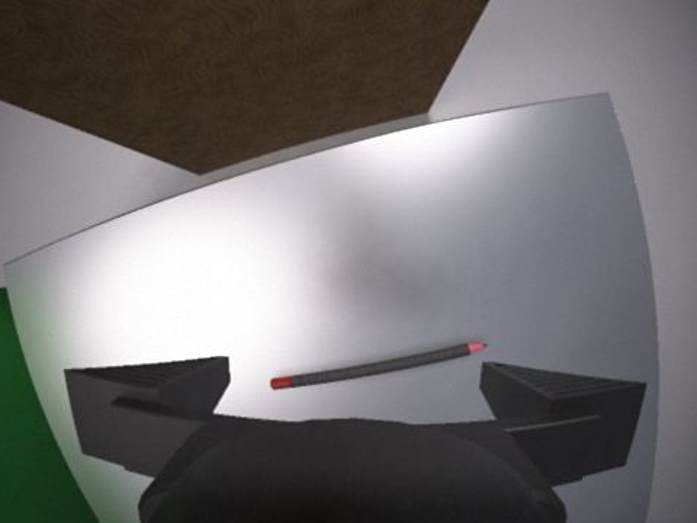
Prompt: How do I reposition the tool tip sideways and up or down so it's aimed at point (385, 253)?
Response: 0.7 inches to the right and 1.6 inches up.

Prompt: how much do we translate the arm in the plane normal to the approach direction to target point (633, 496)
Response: The move is 10.5 inches to the right and 7.8 inches down.

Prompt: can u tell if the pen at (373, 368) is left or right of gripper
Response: Right, judging by the image.

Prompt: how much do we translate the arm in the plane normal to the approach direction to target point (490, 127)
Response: The move is 3.5 inches to the right and 4.9 inches up.

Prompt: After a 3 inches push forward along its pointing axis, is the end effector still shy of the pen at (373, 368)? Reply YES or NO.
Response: YES

